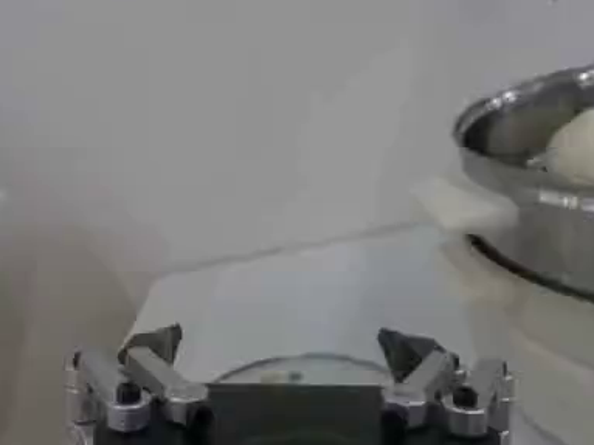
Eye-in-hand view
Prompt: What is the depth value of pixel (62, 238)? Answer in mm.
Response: 790

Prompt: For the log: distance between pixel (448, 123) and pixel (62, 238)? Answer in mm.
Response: 602

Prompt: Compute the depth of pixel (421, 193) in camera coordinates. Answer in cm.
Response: 36.9

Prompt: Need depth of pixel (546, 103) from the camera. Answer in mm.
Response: 467

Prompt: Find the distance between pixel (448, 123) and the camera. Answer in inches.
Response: 27.0

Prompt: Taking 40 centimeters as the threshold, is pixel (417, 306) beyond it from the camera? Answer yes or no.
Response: Yes.

